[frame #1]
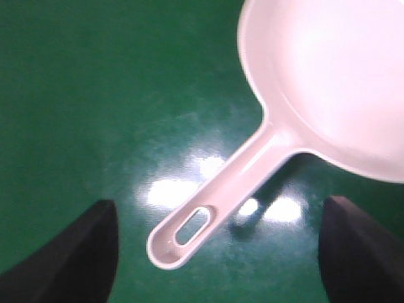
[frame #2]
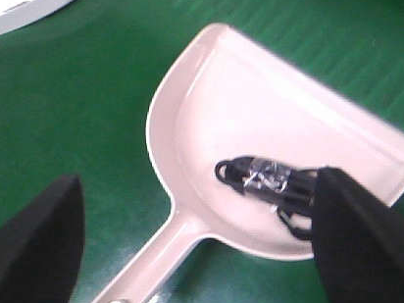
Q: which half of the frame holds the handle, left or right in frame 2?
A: Left
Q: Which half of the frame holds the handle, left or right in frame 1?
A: Right
